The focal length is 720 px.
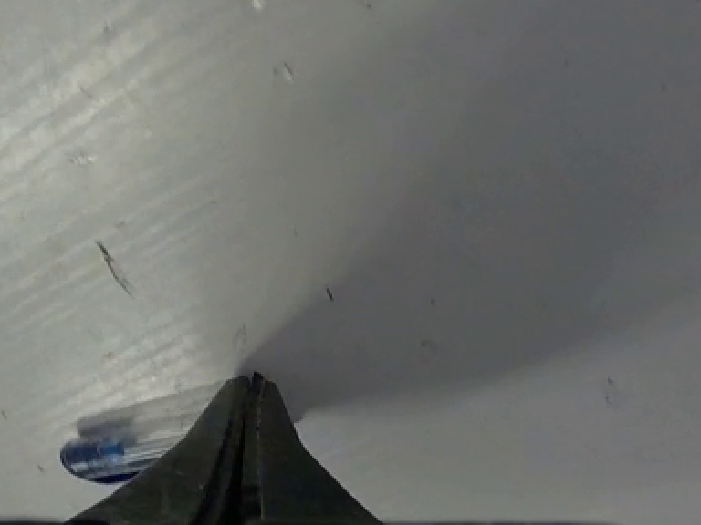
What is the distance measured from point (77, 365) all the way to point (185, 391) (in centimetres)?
2.3

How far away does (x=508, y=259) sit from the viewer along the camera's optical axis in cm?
13.7

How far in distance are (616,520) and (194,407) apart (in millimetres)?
96

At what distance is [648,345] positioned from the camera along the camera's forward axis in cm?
14.4

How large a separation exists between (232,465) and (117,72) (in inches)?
2.80

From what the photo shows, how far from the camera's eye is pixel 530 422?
0.151m

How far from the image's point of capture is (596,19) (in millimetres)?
122

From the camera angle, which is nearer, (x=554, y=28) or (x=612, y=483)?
(x=554, y=28)

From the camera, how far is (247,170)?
5.13 inches

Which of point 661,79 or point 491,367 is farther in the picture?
point 491,367

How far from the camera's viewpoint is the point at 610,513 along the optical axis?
16.0 cm

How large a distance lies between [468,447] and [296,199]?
6.5 cm

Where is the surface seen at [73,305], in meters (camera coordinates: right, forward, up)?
(-0.056, 0.140, -0.009)

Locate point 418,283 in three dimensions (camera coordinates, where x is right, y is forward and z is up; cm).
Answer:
(1.3, 13.9, -0.4)

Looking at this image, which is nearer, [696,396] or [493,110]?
[493,110]

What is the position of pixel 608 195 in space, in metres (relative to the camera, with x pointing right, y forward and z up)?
(0.045, 0.133, 0.011)

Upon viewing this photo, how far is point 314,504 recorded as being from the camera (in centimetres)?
8.2

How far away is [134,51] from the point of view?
12.2 centimetres

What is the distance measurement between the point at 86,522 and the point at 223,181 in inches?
2.84

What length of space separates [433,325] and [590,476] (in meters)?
0.051

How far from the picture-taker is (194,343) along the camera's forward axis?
0.472 feet
